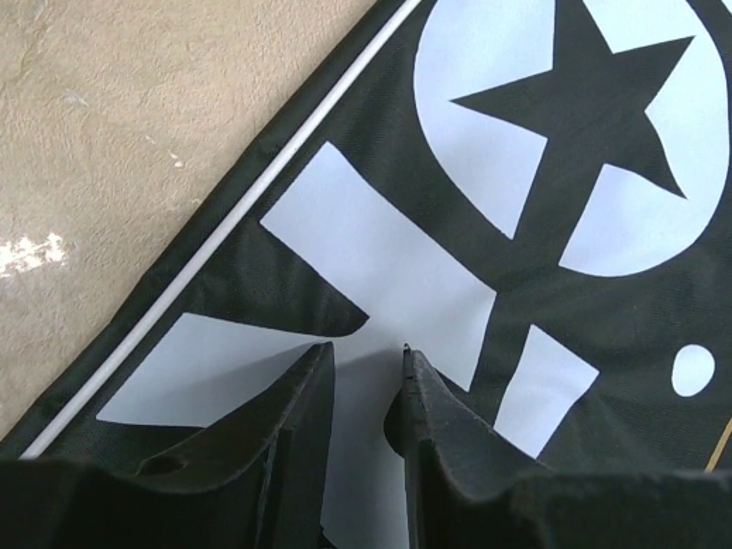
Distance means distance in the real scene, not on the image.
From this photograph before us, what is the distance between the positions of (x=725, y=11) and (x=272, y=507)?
199 mm

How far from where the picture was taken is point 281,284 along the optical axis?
0.143 m

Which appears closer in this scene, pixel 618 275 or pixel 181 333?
pixel 181 333

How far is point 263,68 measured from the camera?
0.150 metres

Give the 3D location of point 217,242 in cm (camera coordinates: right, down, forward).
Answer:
(-3.7, -0.8, 14.1)

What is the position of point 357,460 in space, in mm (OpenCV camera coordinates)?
(-2, 50, 149)

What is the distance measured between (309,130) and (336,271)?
0.038m

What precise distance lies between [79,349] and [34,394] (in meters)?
0.014

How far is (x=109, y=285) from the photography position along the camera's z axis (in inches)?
5.55

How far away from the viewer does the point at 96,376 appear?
13.7 centimetres

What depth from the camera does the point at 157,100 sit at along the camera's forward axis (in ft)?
0.466

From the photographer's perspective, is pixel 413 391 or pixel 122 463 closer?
pixel 413 391

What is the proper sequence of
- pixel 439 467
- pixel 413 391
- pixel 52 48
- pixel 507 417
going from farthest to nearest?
1. pixel 507 417
2. pixel 52 48
3. pixel 413 391
4. pixel 439 467

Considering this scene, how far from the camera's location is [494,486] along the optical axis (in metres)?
0.065

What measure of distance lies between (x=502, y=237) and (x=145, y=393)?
0.336 feet

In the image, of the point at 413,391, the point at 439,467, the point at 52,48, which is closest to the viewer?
the point at 439,467

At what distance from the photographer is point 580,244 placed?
161 millimetres

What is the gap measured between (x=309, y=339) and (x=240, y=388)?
0.021 m

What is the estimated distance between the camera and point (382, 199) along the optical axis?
5.82 inches

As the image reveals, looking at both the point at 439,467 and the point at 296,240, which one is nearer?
the point at 439,467

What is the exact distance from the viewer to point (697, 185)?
0.554 feet

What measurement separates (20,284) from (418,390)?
99 millimetres

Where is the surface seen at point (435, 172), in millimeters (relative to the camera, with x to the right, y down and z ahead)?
(19, -28, 150)
